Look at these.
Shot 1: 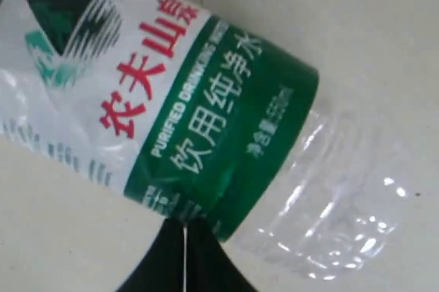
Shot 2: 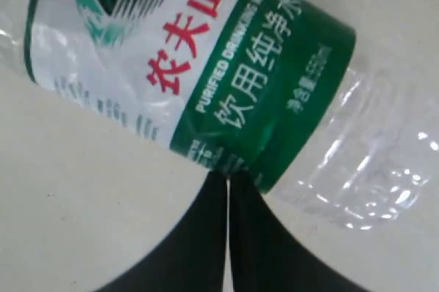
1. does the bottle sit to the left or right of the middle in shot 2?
left
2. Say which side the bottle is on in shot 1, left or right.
left
